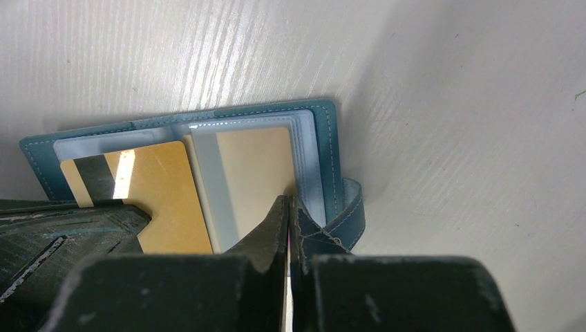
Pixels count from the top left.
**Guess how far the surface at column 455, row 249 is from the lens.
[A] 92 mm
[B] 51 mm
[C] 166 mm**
C

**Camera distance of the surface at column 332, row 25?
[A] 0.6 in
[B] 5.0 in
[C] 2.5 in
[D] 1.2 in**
B

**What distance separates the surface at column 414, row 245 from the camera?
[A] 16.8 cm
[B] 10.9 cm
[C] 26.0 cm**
A

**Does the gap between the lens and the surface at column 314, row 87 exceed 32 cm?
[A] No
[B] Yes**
A

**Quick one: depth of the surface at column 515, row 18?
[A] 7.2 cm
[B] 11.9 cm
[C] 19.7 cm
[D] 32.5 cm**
B

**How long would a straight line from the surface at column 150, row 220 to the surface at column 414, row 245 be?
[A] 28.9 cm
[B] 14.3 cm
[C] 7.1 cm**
B

